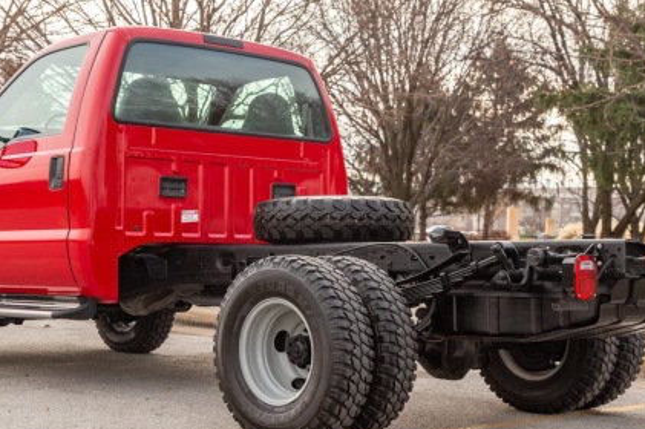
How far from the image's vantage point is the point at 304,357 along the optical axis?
18.9ft

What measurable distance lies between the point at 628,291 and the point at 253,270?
72.6 inches

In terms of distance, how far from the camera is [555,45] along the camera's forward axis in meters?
26.9

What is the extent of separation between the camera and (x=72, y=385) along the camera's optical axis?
7.85 meters

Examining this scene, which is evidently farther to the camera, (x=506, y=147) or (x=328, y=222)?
(x=506, y=147)

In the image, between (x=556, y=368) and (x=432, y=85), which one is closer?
(x=556, y=368)

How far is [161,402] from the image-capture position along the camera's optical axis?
7.17 meters

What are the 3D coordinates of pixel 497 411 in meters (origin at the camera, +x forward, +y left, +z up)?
(7.11, -1.06, -1.19)

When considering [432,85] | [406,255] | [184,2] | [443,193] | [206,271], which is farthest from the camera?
[443,193]

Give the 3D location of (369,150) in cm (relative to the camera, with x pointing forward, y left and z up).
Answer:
(2740, -110, 148)

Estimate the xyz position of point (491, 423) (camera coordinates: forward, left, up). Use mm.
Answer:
(6647, -953, -1183)

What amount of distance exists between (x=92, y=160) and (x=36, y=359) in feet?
9.51

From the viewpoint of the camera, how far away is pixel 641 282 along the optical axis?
5624mm

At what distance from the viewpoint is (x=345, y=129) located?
2684 centimetres

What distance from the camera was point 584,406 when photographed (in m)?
6.93

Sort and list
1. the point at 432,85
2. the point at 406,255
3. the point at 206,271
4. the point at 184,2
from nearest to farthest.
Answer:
1. the point at 406,255
2. the point at 206,271
3. the point at 184,2
4. the point at 432,85

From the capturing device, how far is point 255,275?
5.92 m

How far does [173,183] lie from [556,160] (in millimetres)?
25316

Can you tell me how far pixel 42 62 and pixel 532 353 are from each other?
378cm

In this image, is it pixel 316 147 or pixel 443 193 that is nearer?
pixel 316 147

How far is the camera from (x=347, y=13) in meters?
23.4

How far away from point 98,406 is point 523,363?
8.34 ft

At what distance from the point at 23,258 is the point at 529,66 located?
66.7 ft
